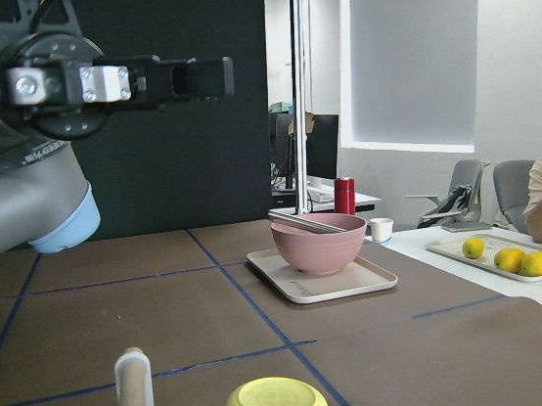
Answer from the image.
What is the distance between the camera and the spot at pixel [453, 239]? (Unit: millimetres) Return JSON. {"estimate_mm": 1493}
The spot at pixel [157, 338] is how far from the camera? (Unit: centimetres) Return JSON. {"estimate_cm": 67.4}
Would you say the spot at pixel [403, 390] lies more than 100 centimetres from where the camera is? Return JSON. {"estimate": false}
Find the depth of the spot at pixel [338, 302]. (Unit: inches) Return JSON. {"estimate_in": 30.7}
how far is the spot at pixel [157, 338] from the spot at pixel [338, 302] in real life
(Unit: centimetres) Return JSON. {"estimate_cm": 30.8}
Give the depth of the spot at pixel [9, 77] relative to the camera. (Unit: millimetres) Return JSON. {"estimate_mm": 269}
